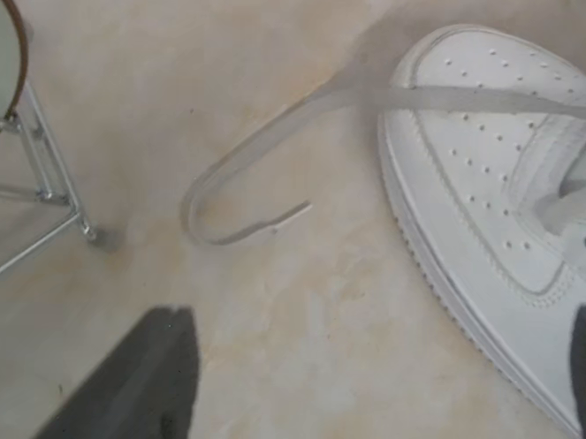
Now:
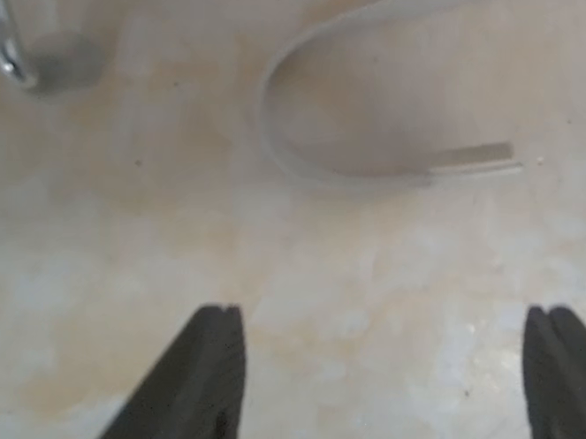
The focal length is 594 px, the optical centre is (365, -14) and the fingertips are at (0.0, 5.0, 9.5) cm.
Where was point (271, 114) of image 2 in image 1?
[199, 232]
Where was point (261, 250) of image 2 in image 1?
[210, 302]
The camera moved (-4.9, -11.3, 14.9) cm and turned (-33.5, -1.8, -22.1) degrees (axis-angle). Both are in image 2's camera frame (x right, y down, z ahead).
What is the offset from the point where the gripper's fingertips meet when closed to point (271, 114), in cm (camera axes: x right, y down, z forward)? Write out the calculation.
Match in image 1: (199, 232)
Lens distortion: small, but non-square pixels can throw off triangulation
Depth by eye ≈ 12.0 cm
Right of the camera ≈ -1.9 cm
Down from the camera ≈ 2.4 cm
From the fingertips = (right, down, depth) - fingertips = (-1.9, 2.4, 12.0) - (0.0, 5.0, 9.5) = (-1.9, -2.6, 2.5) cm
Between the fingers? no
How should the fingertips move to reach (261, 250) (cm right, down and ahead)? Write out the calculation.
Match in image 1: (210, 302)
Lens distortion: small
With the camera's turn undone = (210, 302) rotated by (33.5, 1.8, 22.1) degrees = (209, -133)
Disparity in y = -133 - 250 = -383 px
Pixels from centre = -133 - (-14) = -119 px
Depth = (focal length * move down - pixels from centre * move ahead) / disparity = (594 * (-11.3) - (-119) * 14.9) / (-383) = (-6712.2 - (-1773.1)) / (-383) = -4939.1 / (-383) = 12.9 cm
Right of the camera ≈ -2.3 cm
Down from the camera ≈ 5.4 cm
From the fingertips = (right, down, depth) - fingertips = (-2.3, 5.4, 12.9) - (0.0, 5.0, 9.5) = (-2.3, 0.4, 3.4) cm
Between the fingers? no
